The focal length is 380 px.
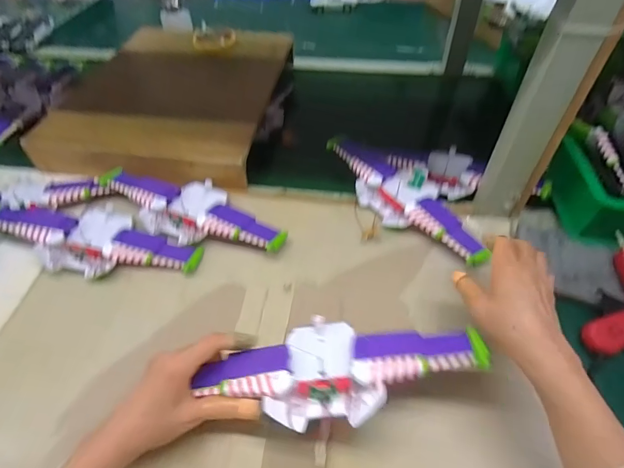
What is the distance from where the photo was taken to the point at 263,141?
2.275 feet

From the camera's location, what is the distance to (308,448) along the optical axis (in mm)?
363

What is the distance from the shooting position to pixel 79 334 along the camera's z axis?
0.438 metres

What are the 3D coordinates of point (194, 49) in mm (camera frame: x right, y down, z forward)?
(-244, -383, 794)

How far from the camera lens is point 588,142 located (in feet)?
1.725

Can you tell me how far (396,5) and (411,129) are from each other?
1.266ft

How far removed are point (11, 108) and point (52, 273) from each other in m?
0.451

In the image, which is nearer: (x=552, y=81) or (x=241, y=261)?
(x=552, y=81)

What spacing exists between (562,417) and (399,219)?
0.974 feet

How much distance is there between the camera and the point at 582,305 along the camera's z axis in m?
0.455

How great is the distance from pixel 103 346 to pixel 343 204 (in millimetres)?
363

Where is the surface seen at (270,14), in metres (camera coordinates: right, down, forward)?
(-0.118, -0.630, 1.096)

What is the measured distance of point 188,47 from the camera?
798 millimetres

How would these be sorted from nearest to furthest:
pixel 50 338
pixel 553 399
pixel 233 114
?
pixel 553 399, pixel 50 338, pixel 233 114

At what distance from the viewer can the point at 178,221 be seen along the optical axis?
524mm

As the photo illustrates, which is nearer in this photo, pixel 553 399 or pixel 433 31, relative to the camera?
pixel 553 399

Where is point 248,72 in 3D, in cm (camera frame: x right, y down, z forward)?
(-12.4, -31.6, 74.4)

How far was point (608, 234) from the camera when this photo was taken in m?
0.490

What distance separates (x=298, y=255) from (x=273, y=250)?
3.3 cm

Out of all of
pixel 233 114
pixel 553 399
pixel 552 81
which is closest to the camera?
pixel 553 399

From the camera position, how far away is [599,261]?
48.0cm

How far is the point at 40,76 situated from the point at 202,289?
684 mm

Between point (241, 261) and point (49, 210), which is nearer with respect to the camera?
point (241, 261)
